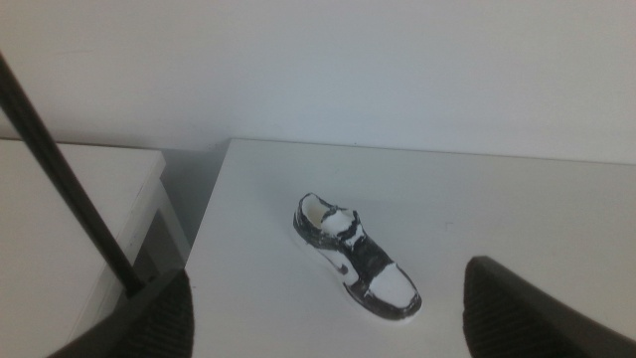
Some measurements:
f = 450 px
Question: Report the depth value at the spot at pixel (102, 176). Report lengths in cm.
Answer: It's roughly 61.0 centimetres from the lens.

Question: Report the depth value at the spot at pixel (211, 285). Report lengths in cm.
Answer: It's roughly 48.8 centimetres from the lens.

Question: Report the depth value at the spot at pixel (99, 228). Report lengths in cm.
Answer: It's roughly 44.3 centimetres from the lens.

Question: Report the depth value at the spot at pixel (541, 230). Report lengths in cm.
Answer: It's roughly 53.0 centimetres from the lens.

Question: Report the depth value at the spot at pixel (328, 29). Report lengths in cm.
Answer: It's roughly 51.2 centimetres from the lens.

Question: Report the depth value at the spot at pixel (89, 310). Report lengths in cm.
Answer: It's roughly 47.8 centimetres from the lens.

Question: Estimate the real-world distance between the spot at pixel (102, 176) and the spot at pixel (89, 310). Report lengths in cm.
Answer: ~20.1 centimetres

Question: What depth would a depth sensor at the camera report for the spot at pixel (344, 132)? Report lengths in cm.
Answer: Depth: 61.9 centimetres.

